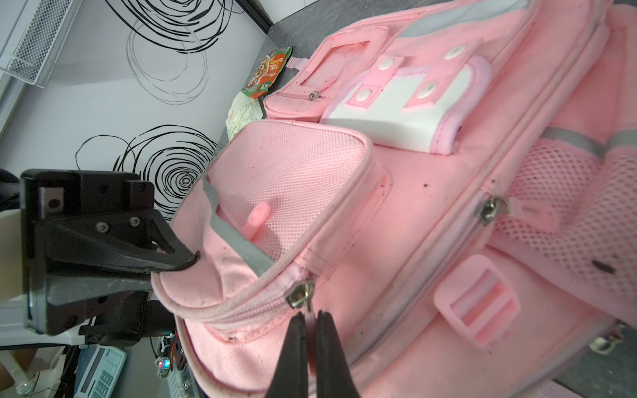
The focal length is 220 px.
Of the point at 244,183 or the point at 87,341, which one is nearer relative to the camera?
the point at 244,183

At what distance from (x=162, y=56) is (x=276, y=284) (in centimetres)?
74.3

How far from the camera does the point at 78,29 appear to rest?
49.6 centimetres

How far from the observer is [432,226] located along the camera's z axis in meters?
0.10

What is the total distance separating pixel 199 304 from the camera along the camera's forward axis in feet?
0.38

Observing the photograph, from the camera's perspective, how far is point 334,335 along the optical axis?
0.08 metres

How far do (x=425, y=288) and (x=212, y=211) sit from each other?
6.21 inches

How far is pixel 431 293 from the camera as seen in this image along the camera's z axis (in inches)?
3.89

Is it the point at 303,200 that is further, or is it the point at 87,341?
the point at 87,341

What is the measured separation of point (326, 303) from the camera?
4.14 inches

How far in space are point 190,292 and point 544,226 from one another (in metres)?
0.18

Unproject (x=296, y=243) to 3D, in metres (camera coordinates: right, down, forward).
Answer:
(-0.007, 0.021, 0.108)

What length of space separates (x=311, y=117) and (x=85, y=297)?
20.4 centimetres

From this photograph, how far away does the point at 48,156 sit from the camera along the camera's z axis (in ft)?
1.70

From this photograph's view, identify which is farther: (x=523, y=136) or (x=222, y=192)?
(x=222, y=192)

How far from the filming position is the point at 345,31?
29.7cm

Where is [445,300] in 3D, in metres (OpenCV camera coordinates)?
(0.058, 0.042, 0.097)
